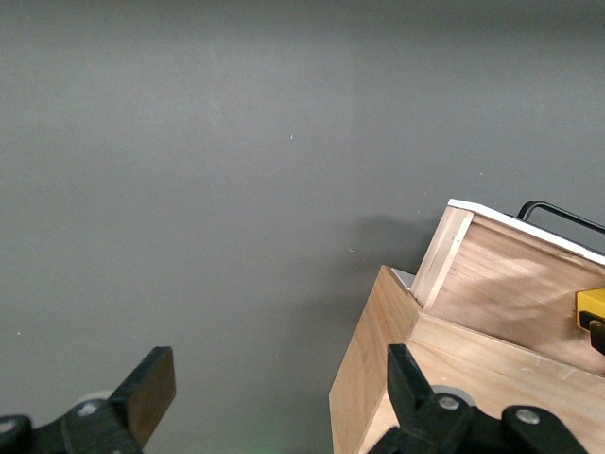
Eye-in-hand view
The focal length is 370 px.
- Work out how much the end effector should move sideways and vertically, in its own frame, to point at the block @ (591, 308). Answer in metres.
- right by 0.350 m, down by 0.054 m
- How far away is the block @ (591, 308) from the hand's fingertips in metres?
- 0.442 m
